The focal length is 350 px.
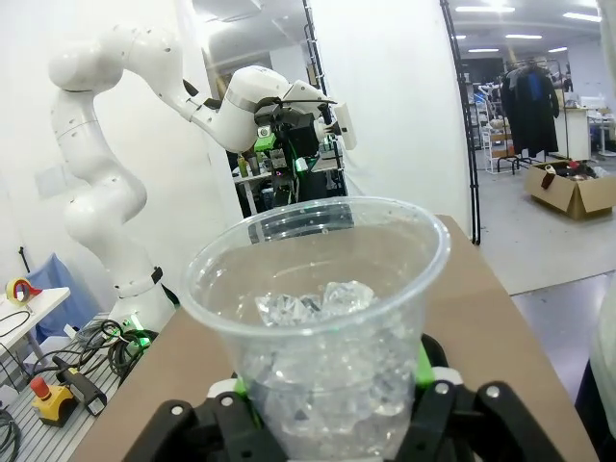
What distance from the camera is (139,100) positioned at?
1.703 meters

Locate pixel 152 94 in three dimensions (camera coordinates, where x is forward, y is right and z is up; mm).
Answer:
(1693, -814, 809)

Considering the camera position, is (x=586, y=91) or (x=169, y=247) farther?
(x=586, y=91)

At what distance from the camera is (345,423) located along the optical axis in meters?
0.090

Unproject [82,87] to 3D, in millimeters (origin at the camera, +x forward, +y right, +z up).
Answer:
(599, -470, 333)

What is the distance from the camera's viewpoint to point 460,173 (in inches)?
86.89

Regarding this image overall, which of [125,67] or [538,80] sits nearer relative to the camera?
[125,67]

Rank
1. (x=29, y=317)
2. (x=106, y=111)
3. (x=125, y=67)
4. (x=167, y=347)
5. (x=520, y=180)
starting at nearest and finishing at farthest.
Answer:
(x=167, y=347) → (x=125, y=67) → (x=29, y=317) → (x=106, y=111) → (x=520, y=180)

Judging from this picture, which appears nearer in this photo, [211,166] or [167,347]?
[167,347]

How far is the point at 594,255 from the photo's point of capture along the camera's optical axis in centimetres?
186.9

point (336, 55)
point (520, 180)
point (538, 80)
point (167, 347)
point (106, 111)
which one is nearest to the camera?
point (167, 347)

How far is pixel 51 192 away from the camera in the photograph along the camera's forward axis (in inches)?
78.27

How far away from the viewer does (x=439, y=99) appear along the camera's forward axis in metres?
2.035

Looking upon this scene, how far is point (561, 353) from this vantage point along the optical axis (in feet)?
4.144

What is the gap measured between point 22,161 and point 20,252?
2.387ft

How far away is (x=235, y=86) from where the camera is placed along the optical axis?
606mm

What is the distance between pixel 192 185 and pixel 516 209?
292.5 cm

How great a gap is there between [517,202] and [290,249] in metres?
3.736

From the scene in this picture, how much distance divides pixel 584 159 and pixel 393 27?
12.247 ft

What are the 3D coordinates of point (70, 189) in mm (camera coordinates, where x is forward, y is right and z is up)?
(1975, -1534, 354)

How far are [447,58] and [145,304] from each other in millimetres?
2192

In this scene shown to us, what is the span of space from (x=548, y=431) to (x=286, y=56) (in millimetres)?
5121

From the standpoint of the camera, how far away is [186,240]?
6.544ft
